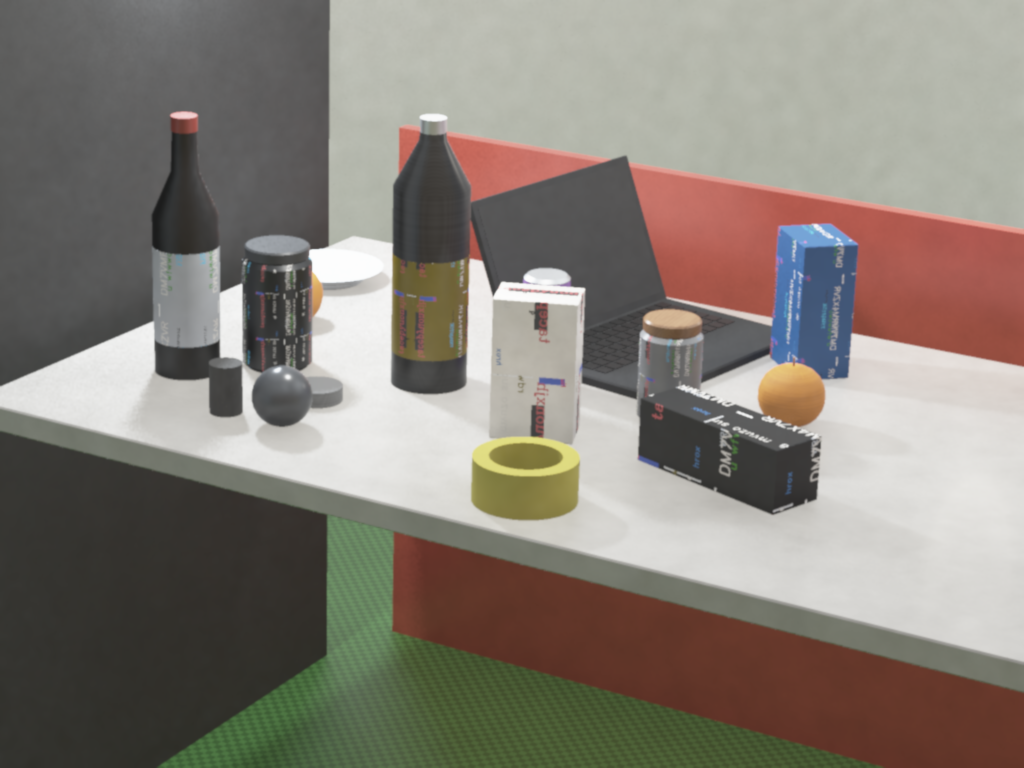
Question: Please compare pixel (638,220) and the jar located at (669,352) and say which is nearer to the camera.
Answer: The jar located at (669,352).

Question: What's the difference between how far pixel (301,231) is and how far the bottle located at (185,263) is from the camera?
Answer: 0.58 meters.

Question: How far does the box located at (536,362) lie from the point of view of this shot?
Answer: 2.77 meters.

Question: Looking at this photo, what's the depth of pixel (441,319)?
Answer: 2.90 meters.

Question: Is pixel (781,608) or is pixel (143,327) the farther one from the camera?
Answer: Pixel (143,327).

